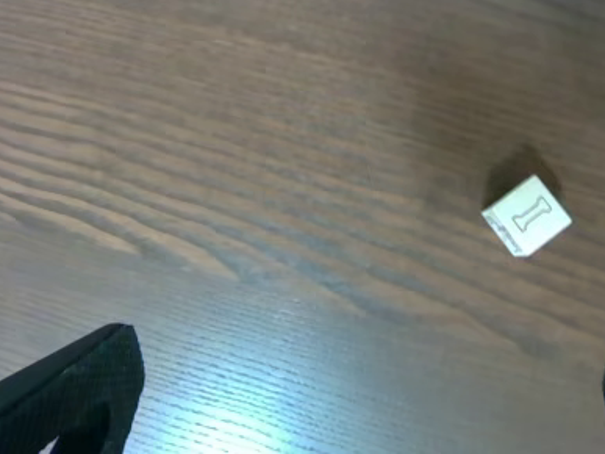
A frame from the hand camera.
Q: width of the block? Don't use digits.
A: three centimetres
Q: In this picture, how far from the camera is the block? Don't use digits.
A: twenty-six centimetres
